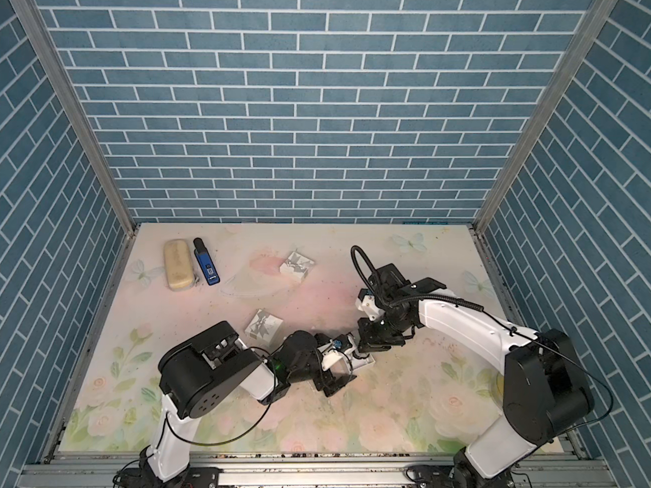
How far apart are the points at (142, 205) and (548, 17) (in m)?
1.185
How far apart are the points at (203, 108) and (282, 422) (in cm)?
80.1
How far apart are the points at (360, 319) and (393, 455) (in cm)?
31.8
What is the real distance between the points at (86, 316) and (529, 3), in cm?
130.5
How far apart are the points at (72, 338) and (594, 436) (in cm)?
126.2
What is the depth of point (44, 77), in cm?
84.9
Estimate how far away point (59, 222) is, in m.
0.896
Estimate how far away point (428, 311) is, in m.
0.622
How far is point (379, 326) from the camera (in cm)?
77.3
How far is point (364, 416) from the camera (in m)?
0.851
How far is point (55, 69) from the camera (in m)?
0.850
